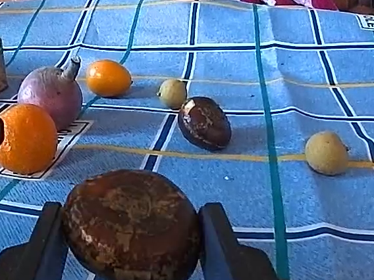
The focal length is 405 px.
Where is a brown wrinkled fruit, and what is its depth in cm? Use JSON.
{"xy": [132, 229], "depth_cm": 10.1}
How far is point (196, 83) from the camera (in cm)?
39.8
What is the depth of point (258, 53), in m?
0.443
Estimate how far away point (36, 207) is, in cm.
21.4
